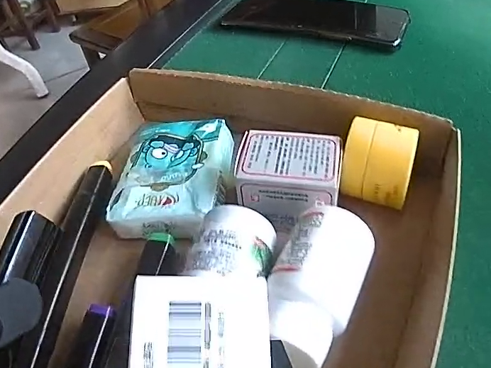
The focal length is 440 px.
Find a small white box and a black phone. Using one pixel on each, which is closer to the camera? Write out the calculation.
Small white box: pixel (287, 165), depth ≈ 18.4 cm
Black phone: pixel (316, 20), depth ≈ 32.1 cm
Depths: 18.4 < 32.1
Closer to the camera: small white box
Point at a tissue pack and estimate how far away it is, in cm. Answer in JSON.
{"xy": [170, 176], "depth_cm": 21.7}
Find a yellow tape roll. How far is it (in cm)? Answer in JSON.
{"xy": [379, 162], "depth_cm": 17.9}
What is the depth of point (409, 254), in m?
0.18
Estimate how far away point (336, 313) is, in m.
0.15
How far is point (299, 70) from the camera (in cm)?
29.4
